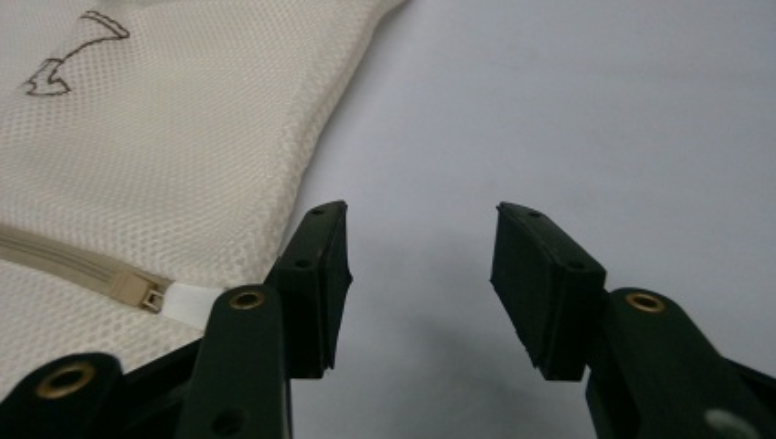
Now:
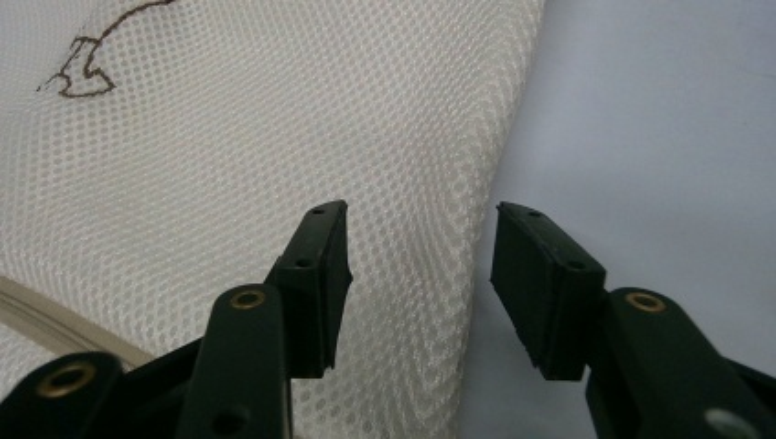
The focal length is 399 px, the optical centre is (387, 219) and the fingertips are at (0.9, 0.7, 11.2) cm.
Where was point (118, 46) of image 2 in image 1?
[77, 64]
